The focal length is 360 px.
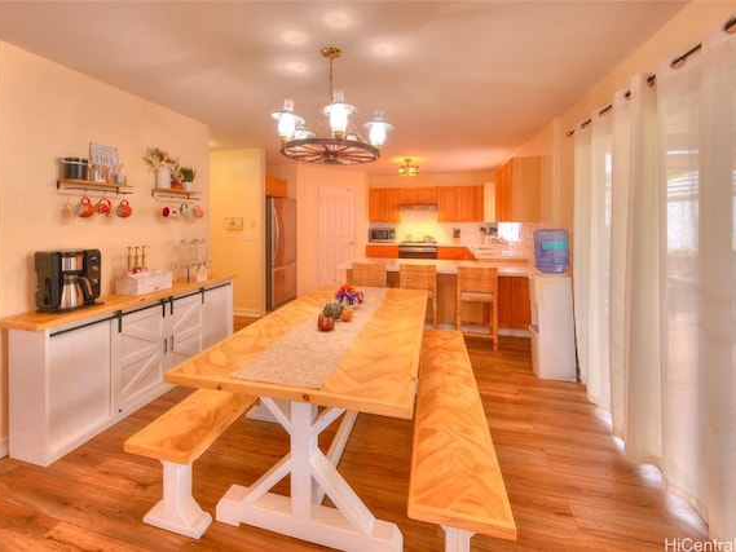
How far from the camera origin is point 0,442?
6.93 ft

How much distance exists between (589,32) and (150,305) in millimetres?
3448

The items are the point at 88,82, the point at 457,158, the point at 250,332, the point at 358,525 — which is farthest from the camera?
the point at 457,158

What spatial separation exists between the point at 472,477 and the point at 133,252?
3.02 metres

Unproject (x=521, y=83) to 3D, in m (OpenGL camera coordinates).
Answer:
(1.18, 1.49, -2.84)

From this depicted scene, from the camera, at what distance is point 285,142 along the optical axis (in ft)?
7.09

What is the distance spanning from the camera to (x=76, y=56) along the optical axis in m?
2.27

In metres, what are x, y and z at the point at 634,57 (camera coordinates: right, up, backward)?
(1.72, 1.42, -2.41)

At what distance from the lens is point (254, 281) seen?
5.24m

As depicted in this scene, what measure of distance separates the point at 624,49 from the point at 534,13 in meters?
0.88

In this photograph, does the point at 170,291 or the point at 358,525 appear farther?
the point at 170,291

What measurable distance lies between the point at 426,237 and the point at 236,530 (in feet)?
20.6

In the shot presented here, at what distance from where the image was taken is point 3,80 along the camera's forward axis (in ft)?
6.79

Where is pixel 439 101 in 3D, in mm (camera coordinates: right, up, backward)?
(612, 1512, -3173)

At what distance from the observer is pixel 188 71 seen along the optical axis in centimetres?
253

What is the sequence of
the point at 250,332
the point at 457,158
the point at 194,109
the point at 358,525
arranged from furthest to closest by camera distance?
1. the point at 457,158
2. the point at 194,109
3. the point at 250,332
4. the point at 358,525

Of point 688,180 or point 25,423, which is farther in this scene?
point 25,423

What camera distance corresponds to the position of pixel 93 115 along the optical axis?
2633 mm

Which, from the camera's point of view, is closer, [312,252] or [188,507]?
[188,507]

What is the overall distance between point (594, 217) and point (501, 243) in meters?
4.16

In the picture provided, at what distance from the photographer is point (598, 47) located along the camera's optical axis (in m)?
2.31

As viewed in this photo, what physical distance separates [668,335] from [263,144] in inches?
179

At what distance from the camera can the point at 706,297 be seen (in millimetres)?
1581
